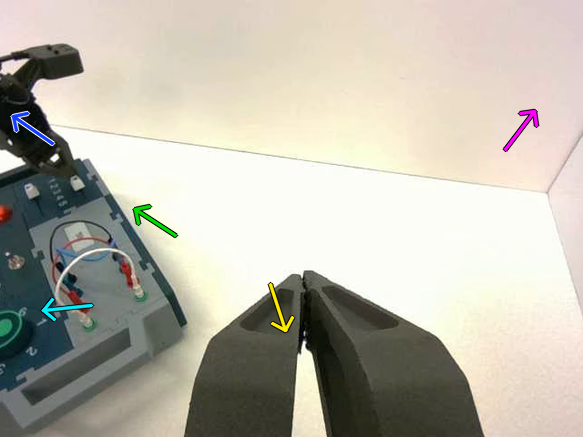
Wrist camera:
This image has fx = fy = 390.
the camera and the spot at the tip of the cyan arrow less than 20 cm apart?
no
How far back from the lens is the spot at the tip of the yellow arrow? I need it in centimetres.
8.9
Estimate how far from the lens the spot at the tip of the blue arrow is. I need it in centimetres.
41.7
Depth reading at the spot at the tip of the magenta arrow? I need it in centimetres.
55.1
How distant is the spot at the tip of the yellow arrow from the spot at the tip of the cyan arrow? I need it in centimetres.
41.2
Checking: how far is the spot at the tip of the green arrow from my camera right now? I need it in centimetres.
62.0
